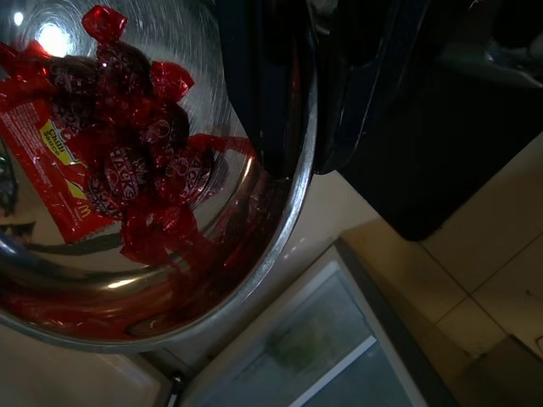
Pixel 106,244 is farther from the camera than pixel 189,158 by 26 mm.
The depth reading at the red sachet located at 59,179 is 143 mm.
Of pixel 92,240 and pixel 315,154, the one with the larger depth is pixel 92,240.
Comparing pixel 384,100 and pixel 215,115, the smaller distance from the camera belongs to pixel 384,100.
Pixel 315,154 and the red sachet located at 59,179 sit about 117 mm from each other.
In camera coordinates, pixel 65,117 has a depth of 133 mm.
